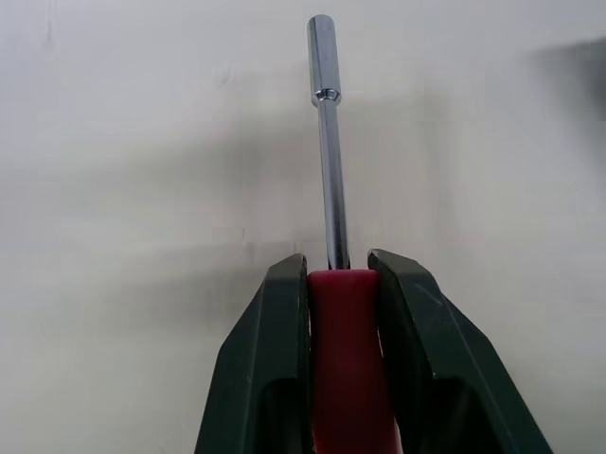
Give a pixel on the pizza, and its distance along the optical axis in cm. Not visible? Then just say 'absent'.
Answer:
absent
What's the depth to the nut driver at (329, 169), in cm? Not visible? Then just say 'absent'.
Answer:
10
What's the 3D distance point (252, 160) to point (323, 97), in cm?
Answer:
5
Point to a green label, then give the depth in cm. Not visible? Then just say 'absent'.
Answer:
absent
